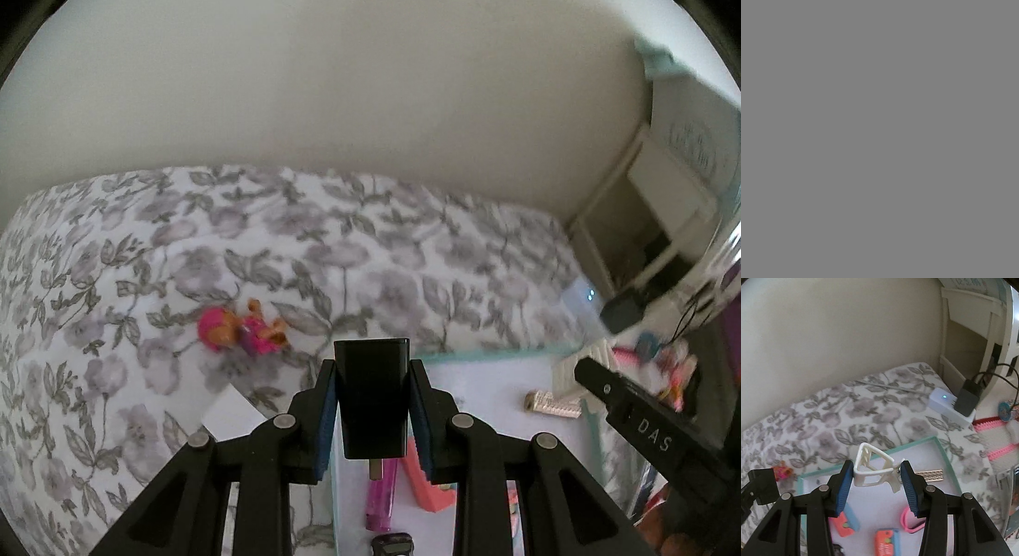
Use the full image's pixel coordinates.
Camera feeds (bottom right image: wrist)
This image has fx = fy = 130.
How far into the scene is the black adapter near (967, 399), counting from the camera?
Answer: 20.5 cm
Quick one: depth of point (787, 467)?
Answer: 23.7 cm
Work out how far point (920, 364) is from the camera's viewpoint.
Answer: 39.9 cm
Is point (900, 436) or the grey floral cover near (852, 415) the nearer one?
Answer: Point (900, 436)
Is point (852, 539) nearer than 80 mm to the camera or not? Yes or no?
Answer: No
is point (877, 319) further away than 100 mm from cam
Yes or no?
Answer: Yes
